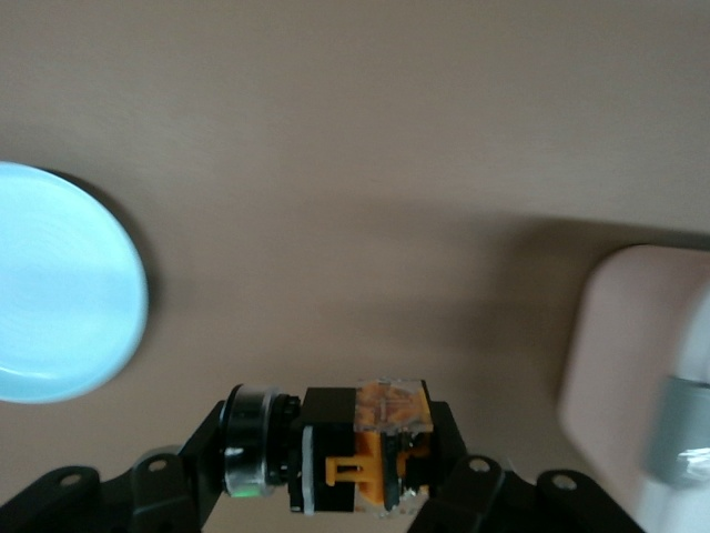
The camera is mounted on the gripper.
Query: Does the orange switch at (x=387, y=412) lie beyond 28 cm of the camera? Answer yes or no.
Result: no
Query: Does point (x=306, y=470) lie beyond 20 cm of the camera? Answer yes or no.
Result: no
Query: Does point (x=159, y=243) lie beyond 20 cm of the camera? Answer yes or no.
Result: yes
Query: Does the blue plate at (x=53, y=282) lie beyond 20 cm of the camera? Answer yes or no.
Result: yes
Query: Does point (x=432, y=81) lie beyond 60 cm of the camera? Answer yes or no.
Result: no
Query: Does point (x=291, y=251) lie beyond 86 cm of the camera? Answer yes or no.
Result: no
Query: How far back from the lens is point (x=302, y=355)? Answer in a sentence.
Result: From the lens, point (x=302, y=355) is about 37.4 cm away.
